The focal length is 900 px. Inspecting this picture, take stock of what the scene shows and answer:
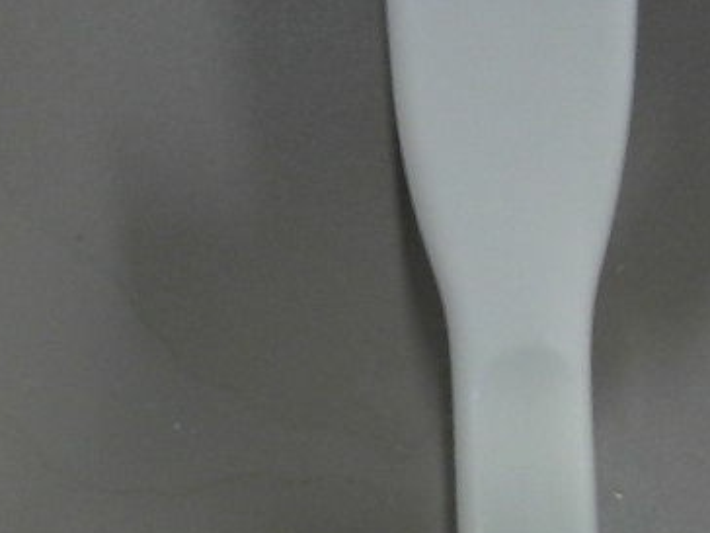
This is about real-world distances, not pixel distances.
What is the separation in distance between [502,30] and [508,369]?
0.047 m

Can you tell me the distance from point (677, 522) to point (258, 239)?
11.8 cm

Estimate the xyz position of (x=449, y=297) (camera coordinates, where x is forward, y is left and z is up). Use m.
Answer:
(0.133, -0.014, -0.005)

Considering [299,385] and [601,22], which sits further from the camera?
[299,385]

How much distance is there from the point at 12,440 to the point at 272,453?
0.197ft

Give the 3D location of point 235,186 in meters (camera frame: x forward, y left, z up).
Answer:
(0.198, 0.026, 0.017)

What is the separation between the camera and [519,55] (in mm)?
117

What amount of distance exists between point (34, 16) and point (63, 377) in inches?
3.08

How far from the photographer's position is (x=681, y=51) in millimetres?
185

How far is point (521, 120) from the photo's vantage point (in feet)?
0.389

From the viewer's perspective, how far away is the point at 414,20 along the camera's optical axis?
0.402ft

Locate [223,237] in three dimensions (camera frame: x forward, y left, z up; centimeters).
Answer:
(20.1, 2.9, 0.6)

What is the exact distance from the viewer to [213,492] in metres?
0.214

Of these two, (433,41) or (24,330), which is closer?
(433,41)

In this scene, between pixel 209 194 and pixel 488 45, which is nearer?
pixel 488 45

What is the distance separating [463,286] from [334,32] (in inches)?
3.28

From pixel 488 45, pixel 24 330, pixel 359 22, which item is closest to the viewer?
pixel 488 45

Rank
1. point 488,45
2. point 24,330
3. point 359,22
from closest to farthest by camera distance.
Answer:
point 488,45
point 359,22
point 24,330

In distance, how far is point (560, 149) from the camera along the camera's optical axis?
120 millimetres

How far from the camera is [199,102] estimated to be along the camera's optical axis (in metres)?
0.195

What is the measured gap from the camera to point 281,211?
199 millimetres

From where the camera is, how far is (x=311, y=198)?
0.649 ft

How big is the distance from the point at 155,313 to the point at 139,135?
39 millimetres
